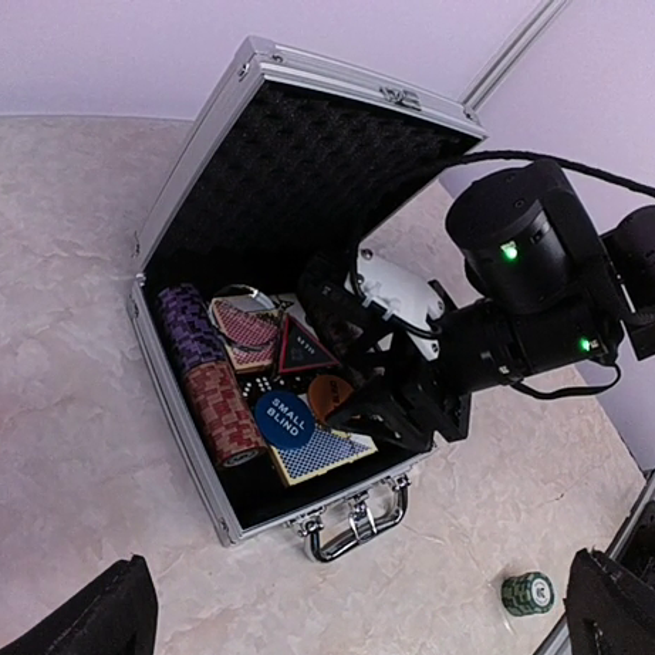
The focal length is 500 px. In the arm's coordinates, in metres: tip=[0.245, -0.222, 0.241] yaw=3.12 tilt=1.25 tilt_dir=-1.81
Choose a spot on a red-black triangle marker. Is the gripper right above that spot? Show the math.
Red-black triangle marker: pixel (301, 354)
Going straight down, the gripper lands at: (150, 654)
Error right in the picture ≈ 0.072 m
Error up in the picture ≈ 0.239 m
Picture right, in the arm's axes = (cos(yaw), sin(yaw)) = (cos(3.12), sin(3.12)) = (-1.000, 0.022)
Picture up, in the arm's axes = (-sin(yaw), cos(yaw)) = (-0.022, -1.000)
Move = error right × picture right + error up × picture up = 0.072 × (-1.000, 0.022) + 0.239 × (-0.022, -1.000) = (-0.077, -0.237) m
Target = tip + move = (0.245, -0.222) + (-0.077, -0.237) = (0.168, -0.459) m
Distance to move = √((-0.077)² + (-0.237)²) = 0.249 m
Lined up (within 0.02 m)? 0.249 ≥ 0.02, so no
